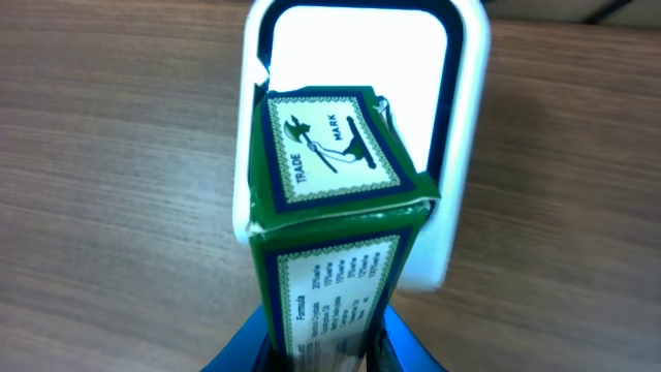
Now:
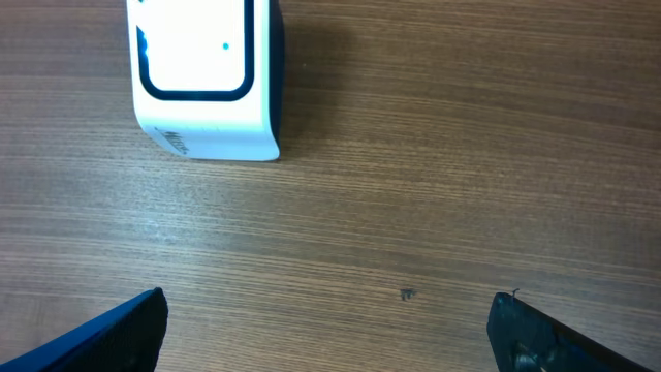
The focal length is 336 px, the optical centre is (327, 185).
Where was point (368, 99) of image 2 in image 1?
[561, 212]
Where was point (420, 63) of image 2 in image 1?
[656, 165]
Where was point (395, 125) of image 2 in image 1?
[604, 260]
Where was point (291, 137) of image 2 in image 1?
hidden
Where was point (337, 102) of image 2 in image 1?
[510, 210]
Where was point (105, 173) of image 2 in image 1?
[177, 259]
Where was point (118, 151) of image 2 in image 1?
[195, 232]
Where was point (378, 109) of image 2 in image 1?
[577, 229]
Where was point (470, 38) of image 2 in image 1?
out of view
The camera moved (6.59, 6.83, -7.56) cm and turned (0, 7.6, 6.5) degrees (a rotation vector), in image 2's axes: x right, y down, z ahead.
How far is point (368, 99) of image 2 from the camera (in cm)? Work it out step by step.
Match in image 1: (561, 212)
Lens distortion: small
Corrected for the turn = (561, 212) rotated by (0, -7.6, -6.5) degrees = (502, 188)
Parallax in x = 502 - 368 = 134 px
Pixels from centre = 502 - 327 = 175 px
Depth = (focal length * move right - pixels from centre * move ahead) / parallax = (336 * 6.59 - 175 * (-7.56)) / 134 = (2214.24 - (-1323)) / 134 = 3537.24 / 134 = 26.4 cm
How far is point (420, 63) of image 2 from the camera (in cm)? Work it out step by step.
Match in image 1: (656, 165)
Lens distortion: small
Corrected for the turn = (656, 165) rotated by (0, -7.6, -6.5) degrees = (575, 136)
Parallax in x = 575 - 420 = 155 px
Pixels from centre = 575 - 327 = 248 px
Depth = (focal length * move right - pixels from centre * move ahead) / parallax = (336 * 6.59 - 248 * (-7.56)) / 155 = (2214.24 - (-1874.88)) / 155 = 4089.12 / 155 = 26.4 cm
